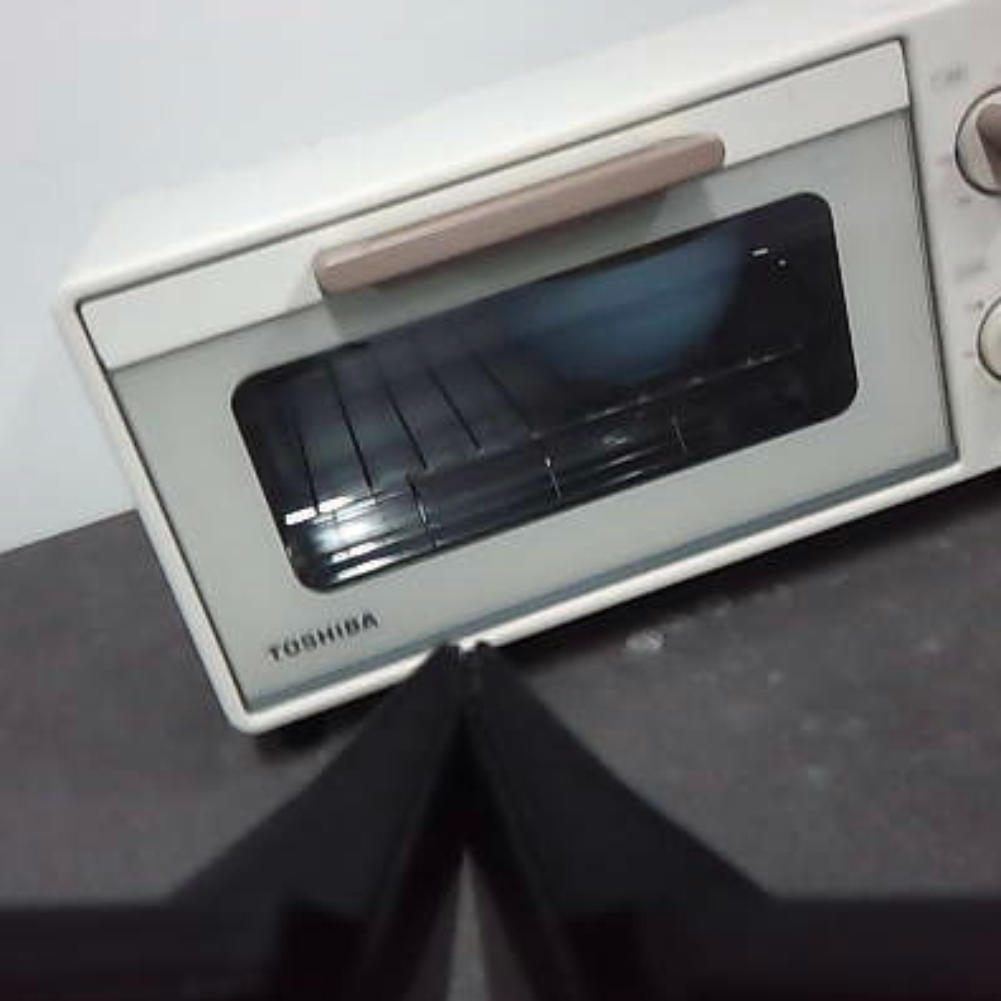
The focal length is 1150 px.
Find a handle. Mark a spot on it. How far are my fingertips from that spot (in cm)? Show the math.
Where the fingertips would meet: at (471, 724), depth ≈ 12.3 cm
Handle: at (368, 262), depth ≈ 35.5 cm
Forward = object depth - fingertip depth = 35.5 - 12.3 = 23.2 cm
Right of the fingertips ≈ -3.0 cm
Down from the fingertips ≈ -8.7 cm
Total distance = √(forward² + right² + down²) = √(23.2² + (-3.0)² + (-8.7)²) = 25.0 cm
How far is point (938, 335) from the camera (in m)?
0.429
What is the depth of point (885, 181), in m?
0.400
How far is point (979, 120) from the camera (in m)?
0.395
